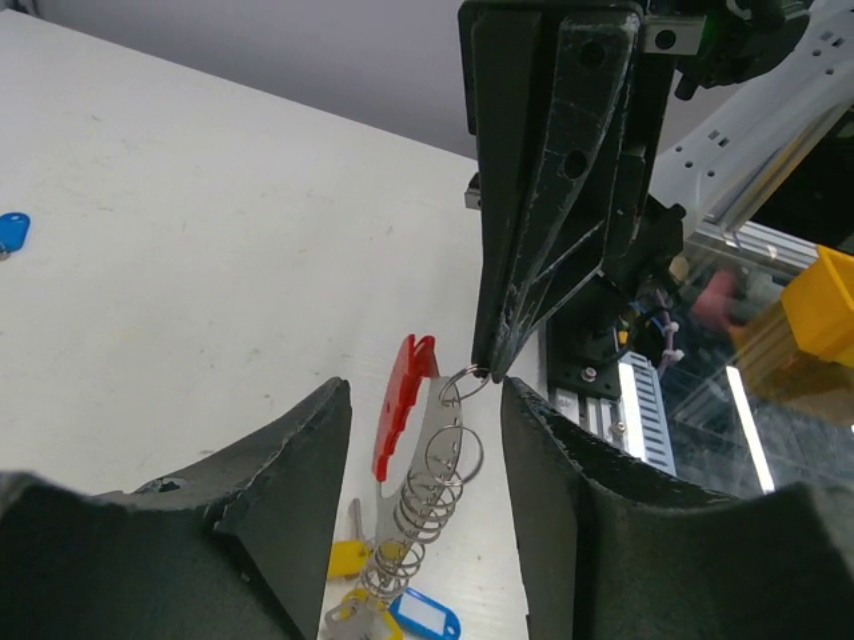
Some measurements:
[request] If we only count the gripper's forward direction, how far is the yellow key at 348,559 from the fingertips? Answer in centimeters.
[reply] 1.1
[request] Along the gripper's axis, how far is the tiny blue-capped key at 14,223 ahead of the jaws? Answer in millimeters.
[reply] 246
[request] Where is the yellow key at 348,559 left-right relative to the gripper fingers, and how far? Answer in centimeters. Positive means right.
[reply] -4.8
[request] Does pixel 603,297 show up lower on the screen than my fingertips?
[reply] no
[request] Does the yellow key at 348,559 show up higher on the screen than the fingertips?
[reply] no
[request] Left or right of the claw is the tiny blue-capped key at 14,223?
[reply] left
